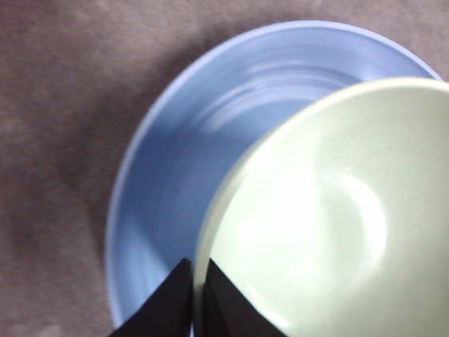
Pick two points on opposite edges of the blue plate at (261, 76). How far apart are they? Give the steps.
Physical size ≈ 14.9 cm
Edges: (107, 232), (368, 30)
Size in pixels = √((368 - 107)² + (232 - 30)²) = 330 px
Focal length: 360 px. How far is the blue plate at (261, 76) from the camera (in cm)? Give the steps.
Distance = focal length · physical size / size in pixels = 360 · 14.9 / 330 = 16.3 cm
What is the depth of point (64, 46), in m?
0.164
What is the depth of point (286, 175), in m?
0.147
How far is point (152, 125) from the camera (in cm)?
14.9
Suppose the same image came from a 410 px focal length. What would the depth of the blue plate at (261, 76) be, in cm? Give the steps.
Distance = focal length · physical size / size in pixels = 410 · 14.9 / 330 = 18.5 cm
